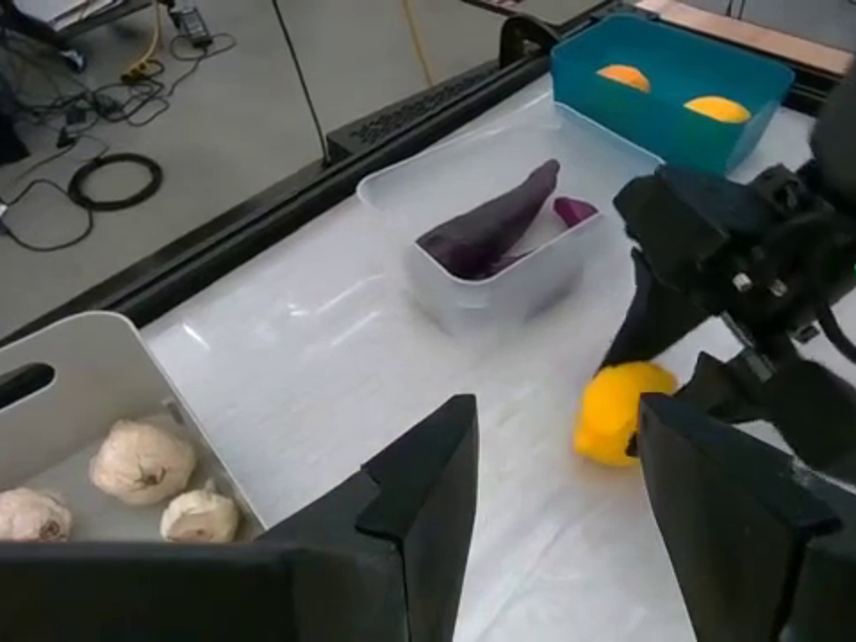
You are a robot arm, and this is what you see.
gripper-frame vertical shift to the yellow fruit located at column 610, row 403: Down 8.5 centimeters.
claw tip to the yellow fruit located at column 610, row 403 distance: 19.8 centimeters.
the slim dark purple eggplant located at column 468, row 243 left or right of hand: Left.
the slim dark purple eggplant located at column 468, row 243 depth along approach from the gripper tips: 27.7 centimeters.
